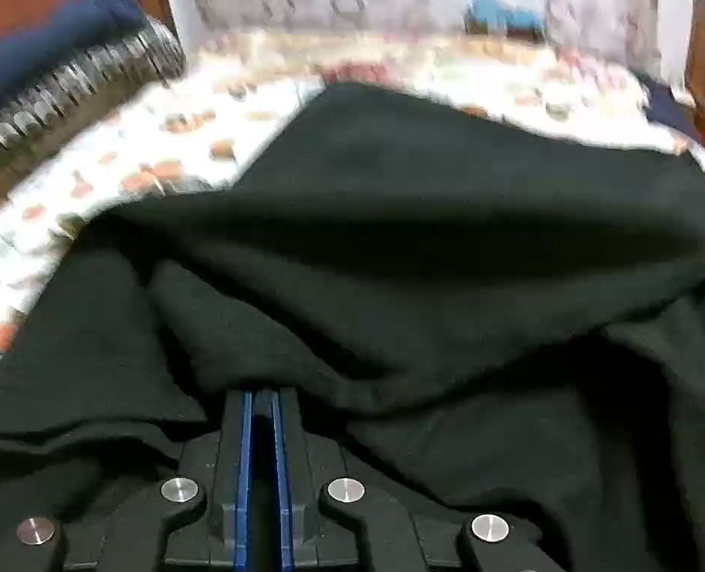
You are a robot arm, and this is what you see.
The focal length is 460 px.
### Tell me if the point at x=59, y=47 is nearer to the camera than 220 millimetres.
no

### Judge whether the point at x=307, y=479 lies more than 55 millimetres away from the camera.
yes

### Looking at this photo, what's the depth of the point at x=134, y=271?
It's roughly 147 millimetres from the lens.

